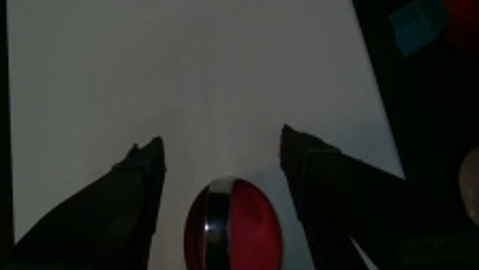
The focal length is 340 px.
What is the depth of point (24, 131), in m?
0.277
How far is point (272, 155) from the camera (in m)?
0.222
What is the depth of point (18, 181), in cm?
26.9
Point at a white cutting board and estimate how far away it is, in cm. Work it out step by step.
Pixel: (199, 1)
Edges: (11, 118), (381, 106)
Apparent size = sqrt((381 - 11)^2 + (118 - 106)^2) = 370 px
True size ≈ 28.5 cm
Distance = focal length * true size / apparent size = 340 * 28.5 / 370 = 26.2 cm
